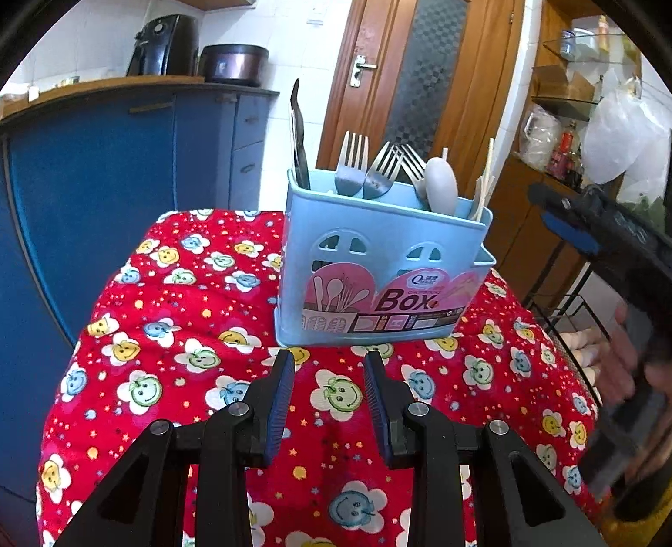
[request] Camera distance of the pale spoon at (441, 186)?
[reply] 0.192 meters.
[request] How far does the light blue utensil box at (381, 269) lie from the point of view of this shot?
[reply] 0.186 meters.
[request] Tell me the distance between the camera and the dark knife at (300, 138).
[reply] 0.171 meters.
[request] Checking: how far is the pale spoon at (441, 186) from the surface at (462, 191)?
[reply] 1.327 meters.
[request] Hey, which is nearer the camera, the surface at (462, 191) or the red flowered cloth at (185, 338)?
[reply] The red flowered cloth at (185, 338).
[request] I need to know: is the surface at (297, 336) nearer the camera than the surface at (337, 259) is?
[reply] Nope.
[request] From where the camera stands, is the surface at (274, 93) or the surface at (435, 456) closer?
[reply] The surface at (435, 456).
